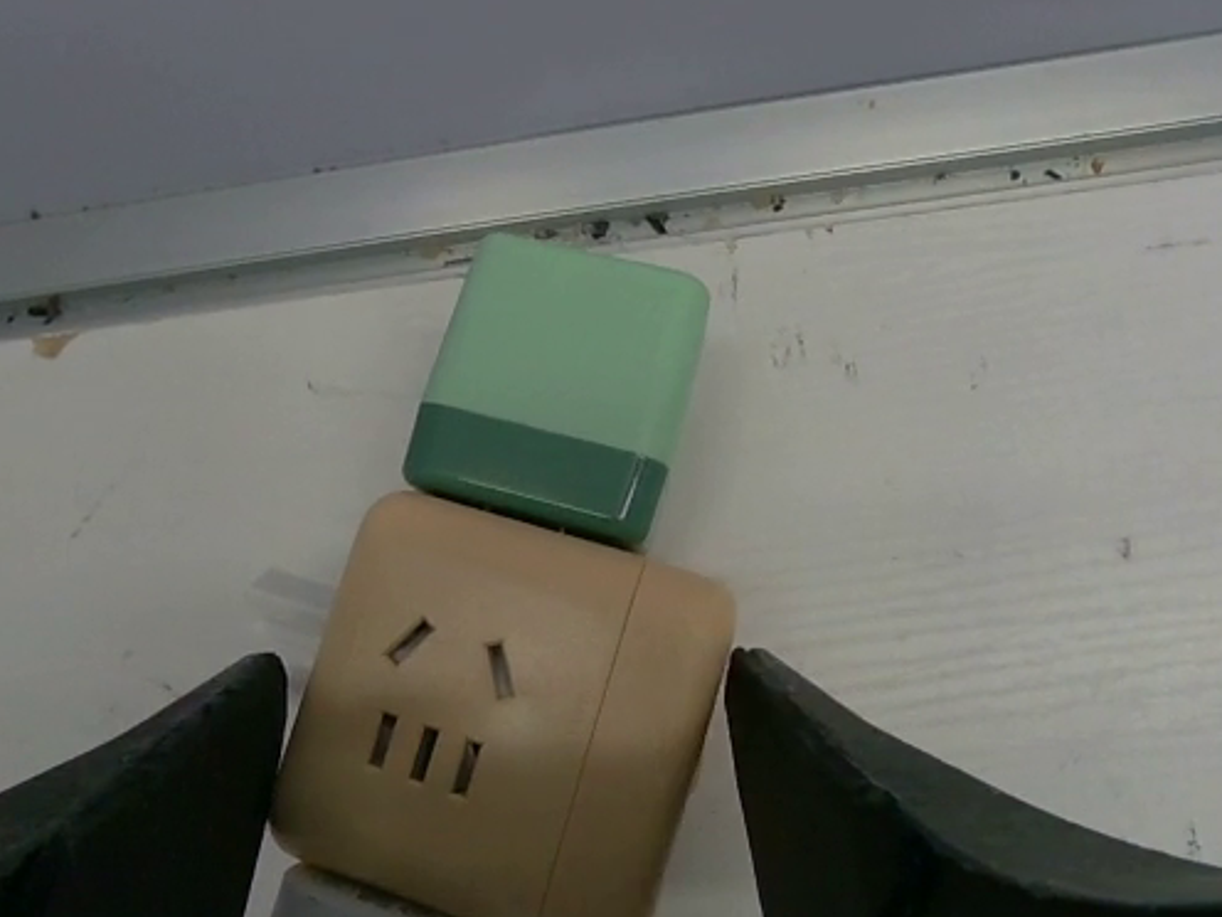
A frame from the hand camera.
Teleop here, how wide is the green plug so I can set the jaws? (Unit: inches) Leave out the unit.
1.5
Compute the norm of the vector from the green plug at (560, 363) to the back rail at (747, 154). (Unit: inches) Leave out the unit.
3.6
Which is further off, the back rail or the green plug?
back rail
